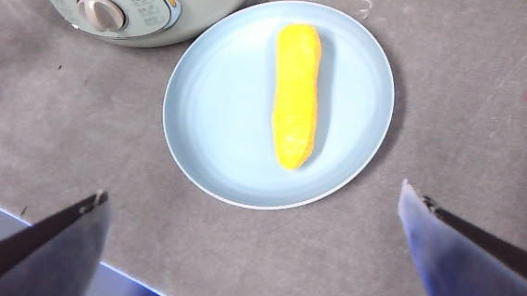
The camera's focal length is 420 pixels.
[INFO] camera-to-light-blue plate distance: 39.1 centimetres
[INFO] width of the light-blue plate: 19.9 centimetres
